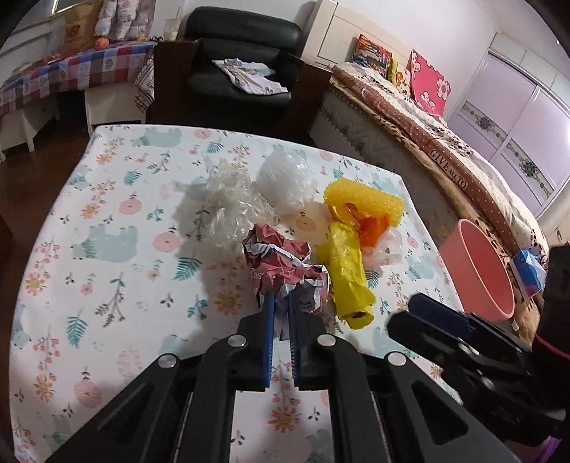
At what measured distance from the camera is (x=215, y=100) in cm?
93.3

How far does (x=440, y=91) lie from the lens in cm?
171.5

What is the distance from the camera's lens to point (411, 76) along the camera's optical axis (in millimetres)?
1518

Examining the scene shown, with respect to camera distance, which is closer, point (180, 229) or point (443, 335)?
point (443, 335)

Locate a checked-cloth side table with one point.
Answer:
(70, 72)

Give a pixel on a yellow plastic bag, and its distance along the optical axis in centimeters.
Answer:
(348,271), 16.6 centimeters

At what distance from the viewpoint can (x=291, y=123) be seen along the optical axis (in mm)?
1196

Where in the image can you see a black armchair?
(243, 31)

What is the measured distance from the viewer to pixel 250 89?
939mm

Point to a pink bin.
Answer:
[479, 271]

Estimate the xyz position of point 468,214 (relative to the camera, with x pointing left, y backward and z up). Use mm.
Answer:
(-547, -513, 59)

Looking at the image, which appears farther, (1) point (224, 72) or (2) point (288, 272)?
(1) point (224, 72)

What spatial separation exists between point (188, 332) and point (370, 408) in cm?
13.0

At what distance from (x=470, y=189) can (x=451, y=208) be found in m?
0.107

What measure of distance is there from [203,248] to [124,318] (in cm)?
8.9

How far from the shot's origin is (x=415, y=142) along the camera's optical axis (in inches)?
27.94

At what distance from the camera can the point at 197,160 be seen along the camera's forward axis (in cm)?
24.7

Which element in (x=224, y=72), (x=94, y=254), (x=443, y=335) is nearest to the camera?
(x=443, y=335)

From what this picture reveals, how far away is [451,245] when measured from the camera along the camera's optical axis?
322 millimetres

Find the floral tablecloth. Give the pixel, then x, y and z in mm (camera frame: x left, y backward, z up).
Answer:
[111, 248], at (145, -148, -13)

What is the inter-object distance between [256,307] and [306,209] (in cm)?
13.2

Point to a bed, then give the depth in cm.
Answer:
[449, 149], 62.5 cm

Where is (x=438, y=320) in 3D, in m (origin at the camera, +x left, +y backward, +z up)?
(-0.113, -0.128, -0.063)
